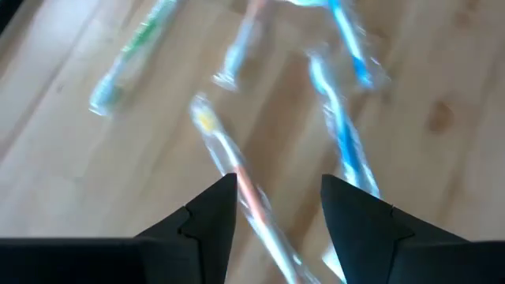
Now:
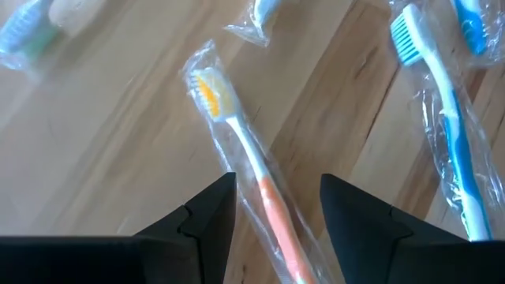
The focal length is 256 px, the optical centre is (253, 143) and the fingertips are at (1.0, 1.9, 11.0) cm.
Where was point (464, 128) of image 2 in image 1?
[347, 133]
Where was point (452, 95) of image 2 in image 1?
[342, 114]
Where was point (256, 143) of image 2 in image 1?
[233, 147]
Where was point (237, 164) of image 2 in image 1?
[222, 160]
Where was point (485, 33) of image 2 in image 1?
[367, 71]
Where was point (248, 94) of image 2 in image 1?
[227, 118]
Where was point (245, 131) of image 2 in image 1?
[226, 140]
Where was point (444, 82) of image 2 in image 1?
[337, 107]
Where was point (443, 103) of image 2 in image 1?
[336, 119]
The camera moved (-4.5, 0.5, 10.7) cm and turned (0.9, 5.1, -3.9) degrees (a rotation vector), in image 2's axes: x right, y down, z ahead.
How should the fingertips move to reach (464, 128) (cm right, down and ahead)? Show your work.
In image 1: (347, 133)
Lens distortion: small
Without the rotation = (347, 133) rotated by (-0.9, -5.1, 3.9) degrees = (322, 143)
Parallax in x = 322 − 464 = -142 px
Pixels from centre = 322 − 253 = 69 px
Depth = (focal length × move right − pixels from centre × move ahead) ÷ parallax = (256 × (-4.5) − 69 × 10.7) ÷ (-142) = (-1152 − 738.3) ÷ (-142) = -1890.3 ÷ (-142) = 13.3 cm
Right of the camera = (x − centre x) × depth ÷ focal length = (464 − 253) × 13.3 ÷ 256 = 11.0 cm
Down from the camera = (y − centre y) × depth ÷ focal length = (128 − 143) × 13.3 ÷ 256 = -0.8 cm
From the fingertips = (right, down, depth) − fingertips = (11.0, -0.8, 13.3) − (1.0, 1.9, 11.0) = (10.0, -2.7, 2.3) cm
Between the fingers? no
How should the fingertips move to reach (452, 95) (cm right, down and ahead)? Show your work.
In image 1: (342, 114)
Lens distortion: small
Without the rotation = (342, 114) rotated by (-0.9, -5.1, 3.9) degrees = (319, 124)
Parallax in x = 319 − 452 = -133 px
Pixels from centre = 319 − 253 = 66 px
Depth = (focal length × move right − pixels from centre × move ahead) ÷ parallax = (256 × (-4.5) − 66 × 10.7) ÷ (-133) = (-1152 − 706.2) ÷ (-133) = -1858.2 ÷ (-133) = 14.0 cm
Right of the camera = (x − centre x) × depth ÷ focal length = (452 − 253) × 14.0 ÷ 256 = 10.9 cm
Down from the camera = (y − centre y) × depth ÷ focal length = (95 − 143) × 14.0 ÷ 256 = -2.6 cm
From the fingertips = (right, down, depth) − fingertips = (10.9, -2.6, 14.0) − (1.0, 1.9, 11.0) = (9.9, -4.5, 3.0) cm
Between the fingers? no
